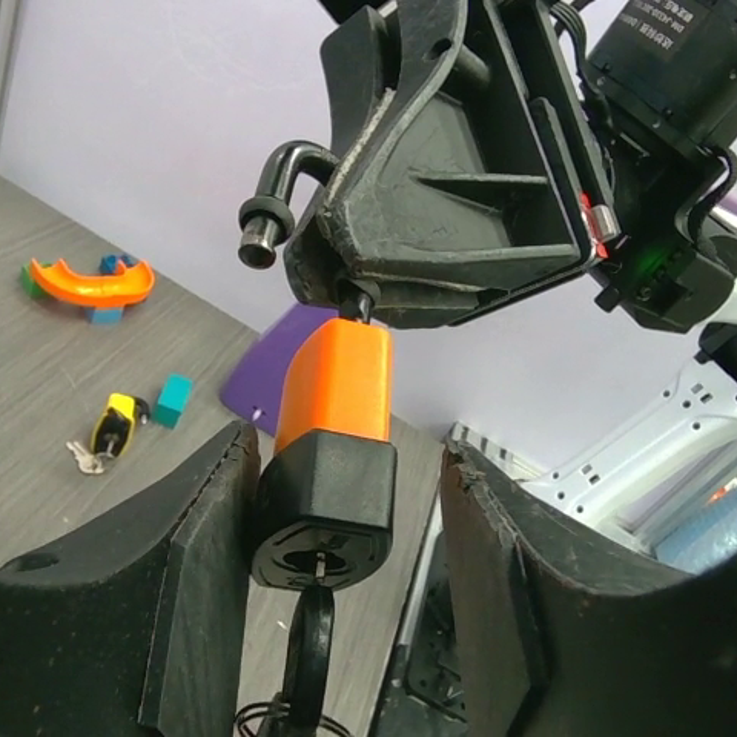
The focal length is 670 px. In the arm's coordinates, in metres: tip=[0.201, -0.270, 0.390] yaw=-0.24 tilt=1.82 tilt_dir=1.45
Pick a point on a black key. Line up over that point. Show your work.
Black key: pixel (312, 645)
Going straight down, the gripper lands: below the image
Gap right in the image ≈ -0.006 m
Gap up in the image ≈ -0.050 m, after correcting for the viewing angle (in raw pixels, the point is above the landing spot)
Image right, in the arm's axes = (cos(yaw), sin(yaw)) = (cos(-0.24), sin(-0.24)) = (0.971, -0.238)
Image up, in the arm's axes = (-sin(yaw), cos(yaw)) = (0.238, 0.971)
Move = gap right × image right + gap up × image up = -0.006 × (0.971, -0.238) + (-0.050) × (0.238, 0.971) = (-0.018, -0.047) m
New position = tip + move = (0.201, -0.270) + (-0.018, -0.047) = (0.183, -0.317) m
Length of the move = √((-0.018)² + (-0.047)²) = 0.050 m
Lined up to begin with (within 0.02 m)? 0.050 ≥ 0.02, so no
